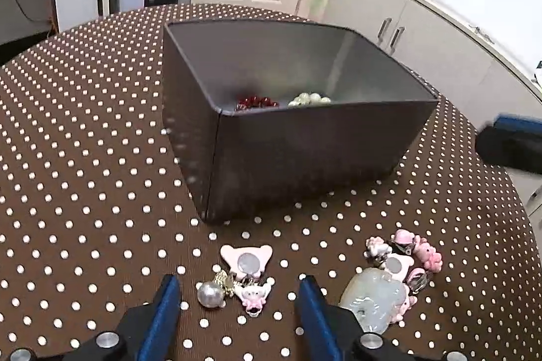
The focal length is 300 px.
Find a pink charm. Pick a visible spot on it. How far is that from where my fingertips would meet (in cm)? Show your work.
Where the fingertips would meet: pixel (238, 285), depth ≈ 13.1 cm
Pink charm: pixel (245, 261), depth ≈ 13.5 cm
Forward = object depth - fingertip depth = 13.5 - 13.1 = 0.4 cm
Right of the fingertips ≈ 0.3 cm
Down from the fingertips ≈ -1.0 cm
Straight-line distance = sqrt(forward^2 + right^2 + down^2) = sqrt(0.4^2 + 0.3^2 + (-1.0)^2) = 1.1 cm
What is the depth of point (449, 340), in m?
0.128
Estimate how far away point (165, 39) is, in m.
0.141
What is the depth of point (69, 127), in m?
0.178
